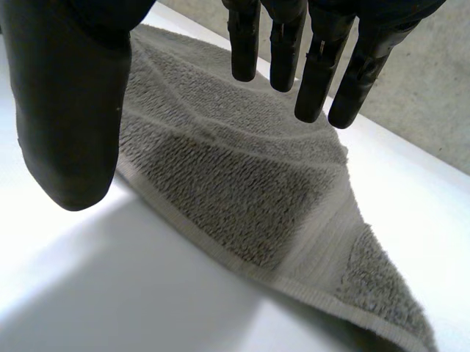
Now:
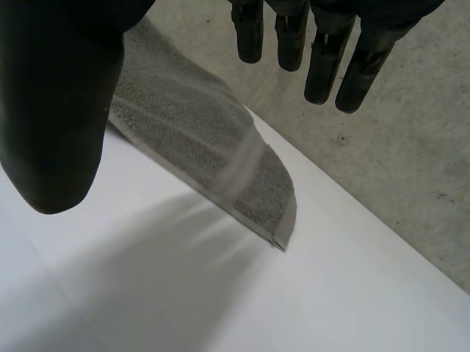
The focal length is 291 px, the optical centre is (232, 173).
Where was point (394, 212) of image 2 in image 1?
[436, 139]
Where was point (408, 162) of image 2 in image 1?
[446, 88]
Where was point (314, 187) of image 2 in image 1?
[359, 129]
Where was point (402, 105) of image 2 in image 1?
[434, 33]
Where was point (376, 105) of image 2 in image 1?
[407, 38]
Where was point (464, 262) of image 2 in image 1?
out of view
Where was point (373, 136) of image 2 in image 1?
[407, 70]
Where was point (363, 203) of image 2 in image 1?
[404, 137]
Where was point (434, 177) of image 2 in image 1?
out of view
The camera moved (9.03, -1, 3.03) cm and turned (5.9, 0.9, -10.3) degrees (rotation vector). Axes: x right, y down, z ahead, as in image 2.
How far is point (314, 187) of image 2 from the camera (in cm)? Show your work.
Same point in image 1: (359, 129)
Lens distortion: small
With the camera's turn undone = (359, 129) rotated by (-5.9, -0.9, 10.3) degrees = (356, 182)
Disparity in x = 356 − 314 = 42 px
Pixels from centre = 356 − 232 = 124 px
Depth = (focal length × move right − pixels from centre × move ahead) / disparity = (291 × 9.03 − 124 × 3.03) / 42 = (2627.73 − 375.72) / 42 = 2252.01 / 42 = 53.6 cm
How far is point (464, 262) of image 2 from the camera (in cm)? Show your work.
Same point in image 1: out of view, so can't triangulate
Estimated depth ≈ 51.8 cm
